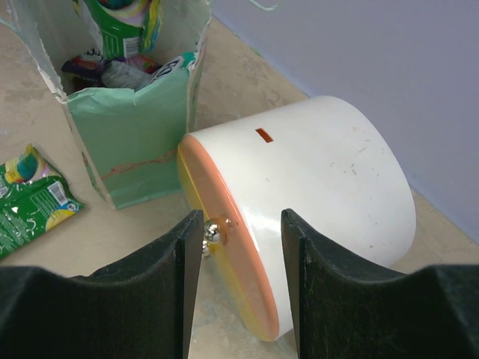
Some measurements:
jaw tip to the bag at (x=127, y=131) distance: 18.5 centimeters
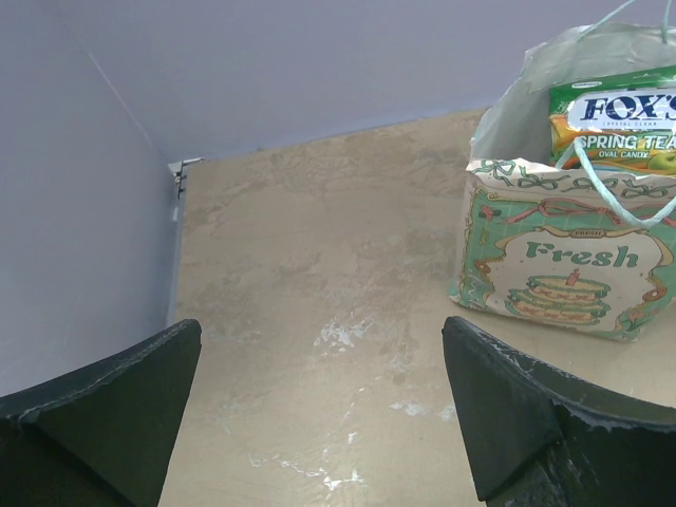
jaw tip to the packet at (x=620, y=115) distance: 34.5 centimeters
